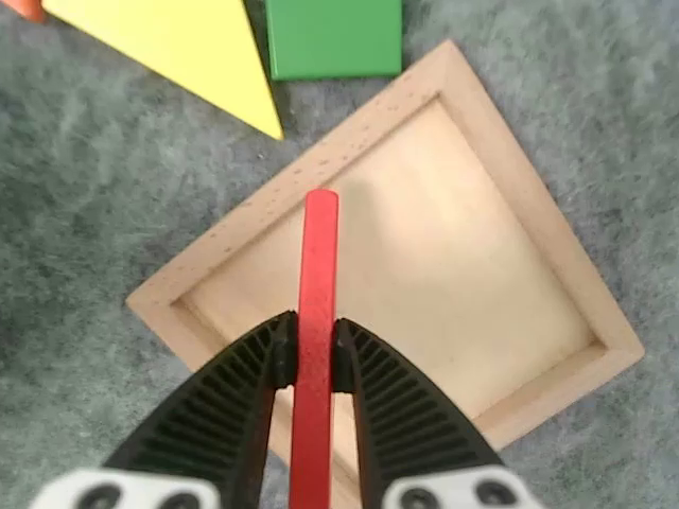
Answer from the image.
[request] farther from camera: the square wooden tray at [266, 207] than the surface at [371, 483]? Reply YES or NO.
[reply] YES
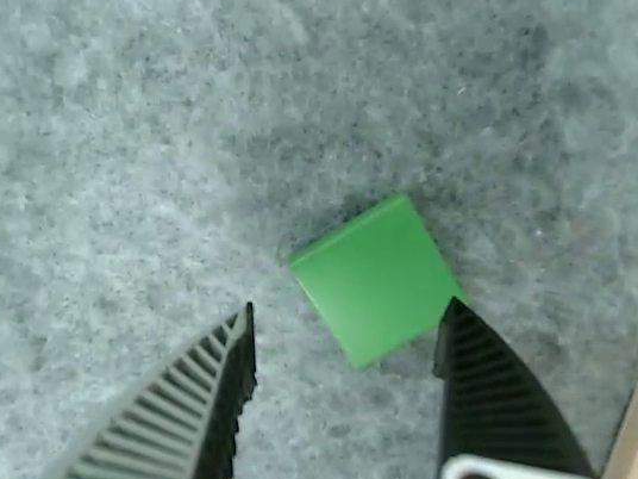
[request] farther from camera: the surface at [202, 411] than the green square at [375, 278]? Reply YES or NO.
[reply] NO
